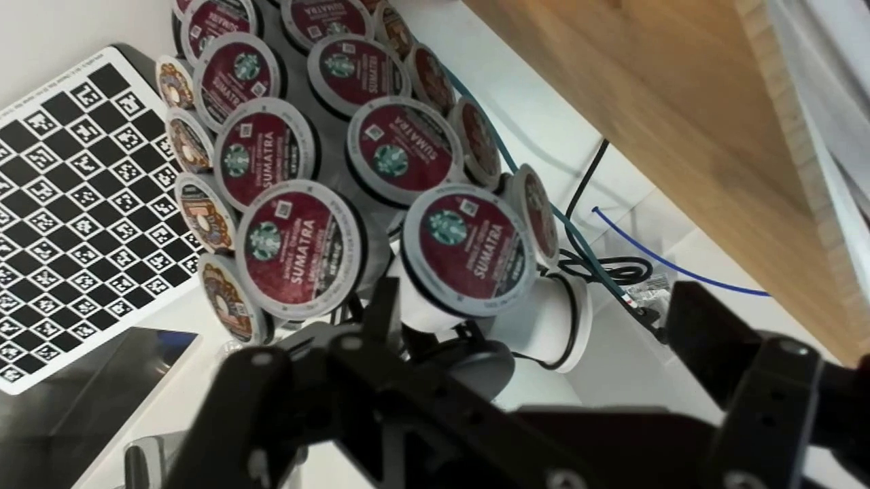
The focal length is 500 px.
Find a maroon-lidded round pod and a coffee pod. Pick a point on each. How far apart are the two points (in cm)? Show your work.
Maroon-lidded round pod: pixel (267, 147), depth ≈ 20.9 cm
Coffee pod: pixel (463, 267), depth ≈ 16.6 cm
Offset across the image ≈ 9.4 cm
Depth offset = 20.9 - 16.6 = 4.3 cm
Total distance = √(offset across the image² + depth offset²) = √(9.4² + 4.3²) = 10.3 cm
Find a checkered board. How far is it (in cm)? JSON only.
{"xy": [98, 242], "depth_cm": 43.0}
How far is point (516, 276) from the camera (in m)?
0.173
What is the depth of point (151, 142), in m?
0.402
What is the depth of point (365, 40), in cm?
24.2
